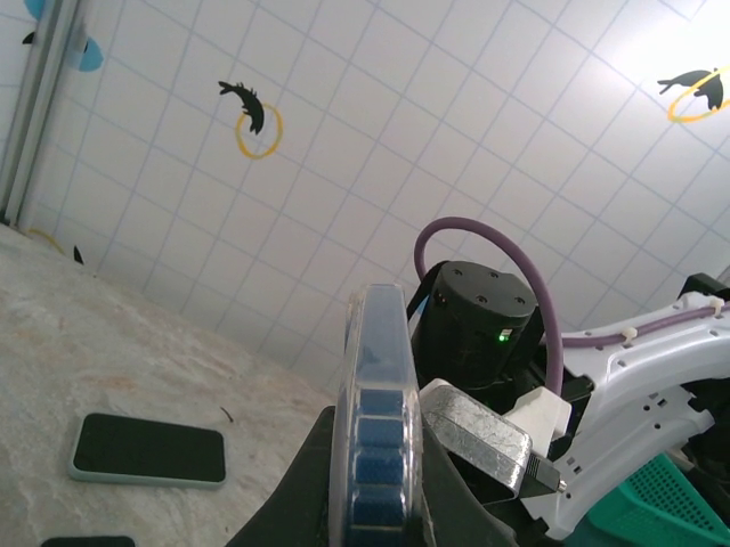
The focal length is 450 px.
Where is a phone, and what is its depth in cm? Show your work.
Location: (118, 449)
Endpoints: (74, 446), (223, 455)
Size in pixels = √((223 - 74)² + (455 - 446)²) = 149 px
Physical size ≈ 14.5 cm
Depth = focal length × physical size / size in pixels = 450 × 14.5 / 149 = 43.8 cm
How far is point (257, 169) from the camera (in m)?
0.67
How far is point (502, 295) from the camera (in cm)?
25.4
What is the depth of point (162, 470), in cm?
44.1
